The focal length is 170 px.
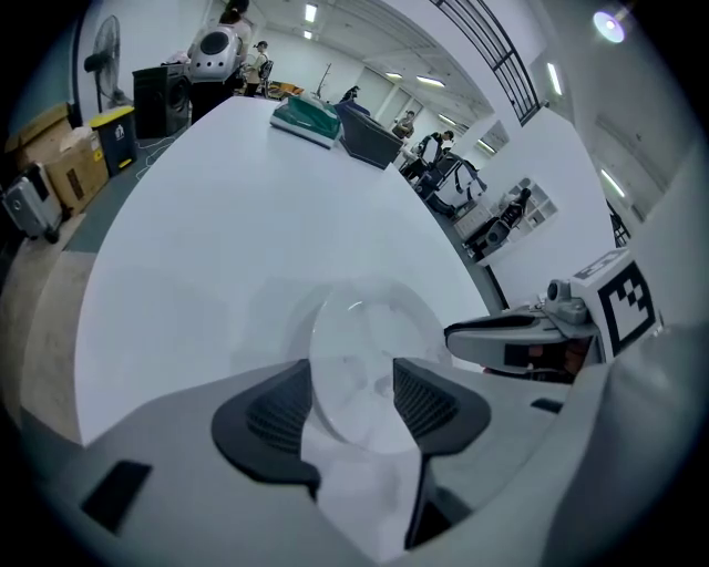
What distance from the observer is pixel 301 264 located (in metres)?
0.15

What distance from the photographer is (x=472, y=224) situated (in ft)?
9.19

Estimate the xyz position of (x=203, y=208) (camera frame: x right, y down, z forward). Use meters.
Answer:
(-0.150, -0.072, 0.129)

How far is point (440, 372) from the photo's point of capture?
6.4 cm

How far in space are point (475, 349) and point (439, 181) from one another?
3.24 metres

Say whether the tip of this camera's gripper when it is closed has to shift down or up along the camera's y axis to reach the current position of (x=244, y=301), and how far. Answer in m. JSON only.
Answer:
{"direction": "up", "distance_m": 0.037}

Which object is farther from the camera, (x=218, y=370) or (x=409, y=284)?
(x=409, y=284)

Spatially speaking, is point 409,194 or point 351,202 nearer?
point 351,202

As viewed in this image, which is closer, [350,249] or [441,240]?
[350,249]

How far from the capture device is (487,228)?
2604 millimetres

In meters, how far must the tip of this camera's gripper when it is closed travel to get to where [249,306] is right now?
0.09

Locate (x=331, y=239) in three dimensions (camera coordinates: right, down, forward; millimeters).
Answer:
(-22, -46, 189)

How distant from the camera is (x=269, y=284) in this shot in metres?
0.13

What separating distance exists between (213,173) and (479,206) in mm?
3974

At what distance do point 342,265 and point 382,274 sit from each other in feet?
0.17

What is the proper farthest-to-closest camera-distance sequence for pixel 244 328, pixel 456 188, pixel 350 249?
pixel 456 188 > pixel 350 249 > pixel 244 328

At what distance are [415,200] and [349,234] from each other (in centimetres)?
31.8

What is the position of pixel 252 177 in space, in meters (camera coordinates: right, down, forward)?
(-0.130, -0.134, 0.180)

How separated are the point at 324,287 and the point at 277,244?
0.201ft

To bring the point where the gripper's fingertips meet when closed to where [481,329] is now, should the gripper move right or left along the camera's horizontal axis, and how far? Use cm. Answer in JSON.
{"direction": "right", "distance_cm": 11.0}

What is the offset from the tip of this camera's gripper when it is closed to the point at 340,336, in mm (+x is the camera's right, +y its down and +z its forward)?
(-16, -11, 12)

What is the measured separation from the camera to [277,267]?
0.14 meters

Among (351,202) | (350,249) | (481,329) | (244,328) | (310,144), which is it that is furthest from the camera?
(310,144)

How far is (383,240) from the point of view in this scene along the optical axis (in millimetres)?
238

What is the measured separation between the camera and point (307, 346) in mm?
118

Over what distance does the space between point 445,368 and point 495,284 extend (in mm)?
3862

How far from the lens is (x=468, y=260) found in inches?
99.83
